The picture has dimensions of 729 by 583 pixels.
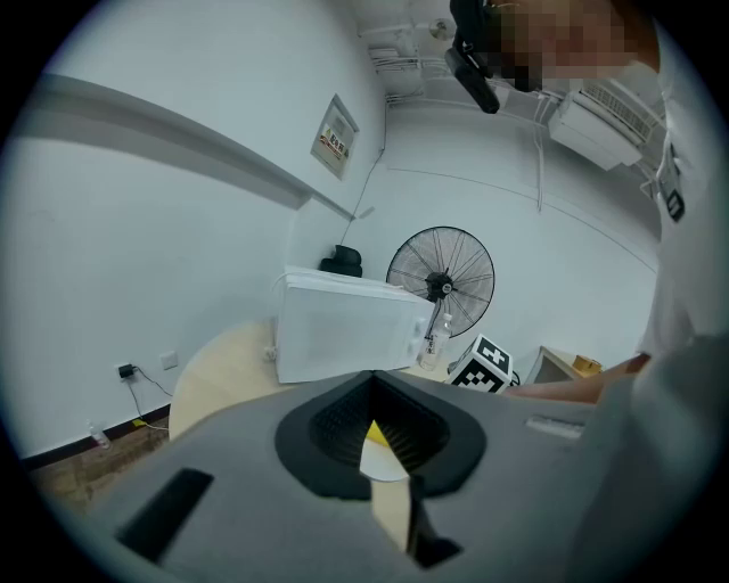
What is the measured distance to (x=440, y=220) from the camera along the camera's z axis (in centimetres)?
153.2

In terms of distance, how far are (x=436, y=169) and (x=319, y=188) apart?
4.029 feet

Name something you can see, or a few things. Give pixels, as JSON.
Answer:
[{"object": "cob", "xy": [373, 432]}]

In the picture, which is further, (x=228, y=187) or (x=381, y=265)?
(x=381, y=265)

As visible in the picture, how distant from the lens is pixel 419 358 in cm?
67.6

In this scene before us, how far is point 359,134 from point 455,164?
39.07 inches

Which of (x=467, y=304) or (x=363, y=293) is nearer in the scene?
(x=363, y=293)

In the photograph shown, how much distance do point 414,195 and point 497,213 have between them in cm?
83.8

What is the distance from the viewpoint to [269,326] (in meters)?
0.64

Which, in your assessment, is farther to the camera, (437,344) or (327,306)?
(437,344)

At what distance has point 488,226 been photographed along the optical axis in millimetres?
1387

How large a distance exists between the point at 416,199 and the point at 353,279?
4.604ft

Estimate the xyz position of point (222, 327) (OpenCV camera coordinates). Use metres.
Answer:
(-0.905, 0.241, 0.872)

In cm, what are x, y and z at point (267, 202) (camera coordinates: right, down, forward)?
(-64.4, -55.3, 93.8)

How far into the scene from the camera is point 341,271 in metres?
1.54

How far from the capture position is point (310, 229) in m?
1.28

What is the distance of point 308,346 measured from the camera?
0.37 m

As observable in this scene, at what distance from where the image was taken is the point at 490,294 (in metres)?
0.93
